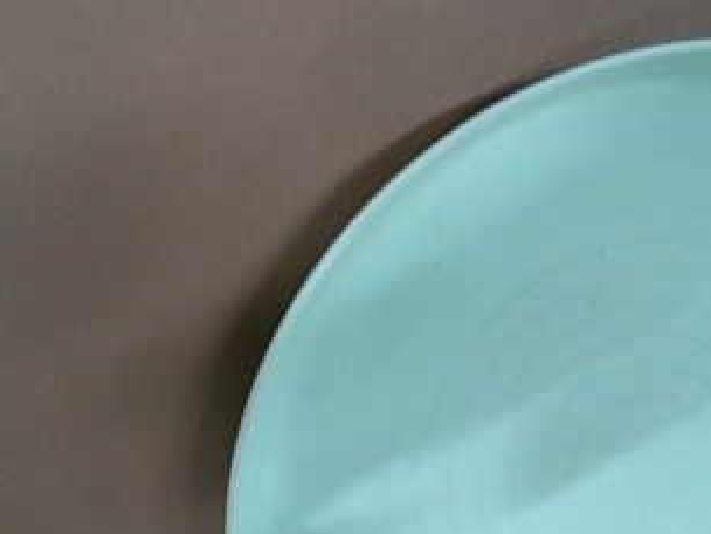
Between the surface at [539, 303] and the surface at [489, 195], how far is it? -> approx. 1.0 inches
Between the surface at [639, 263] and the surface at [440, 207], how far is it? -> approx. 1.8 inches
Between the surface at [452, 378] and the surface at [108, 439], how far is it? -> approx. 2.7 inches
The surface at [445, 3] is how far from the camera? -> approx. 6.5 inches
Work out how far the surface at [452, 378] is from the camera's viewpoint. -> approx. 7.3 inches
Find out if the surface at [440, 207] is farther than 11 inches from the camera
Return a boolean. -> false
Depth reading at the surface at [489, 195]? -> approx. 6.8 inches
